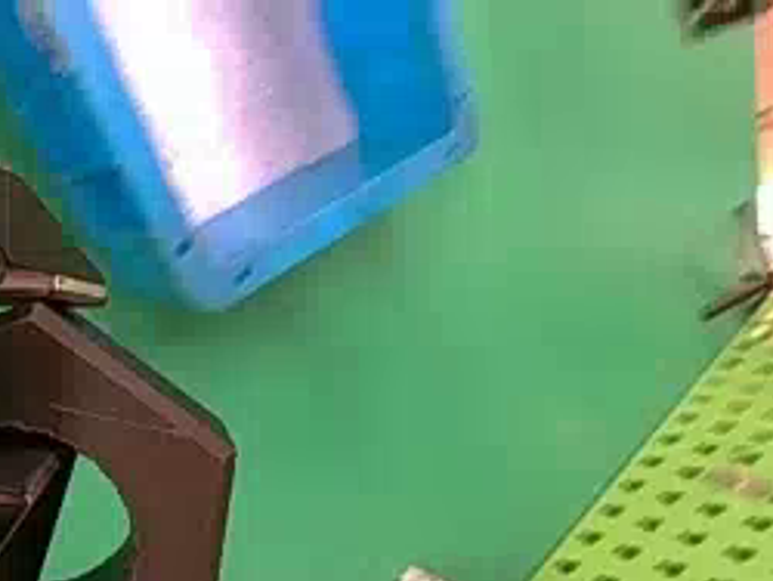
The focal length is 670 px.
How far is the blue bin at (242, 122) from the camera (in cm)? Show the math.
Real span ~ 25.1 cm
Edge pixels: (41, 154), (465, 154)
Apparent span = 465 - 41 = 424 px
Distance = focal length * real span / apparent span = 670 * 25.1 / 424 = 39.7 cm
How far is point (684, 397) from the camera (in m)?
0.945
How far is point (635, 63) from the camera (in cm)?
72.7
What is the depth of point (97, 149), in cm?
33.0
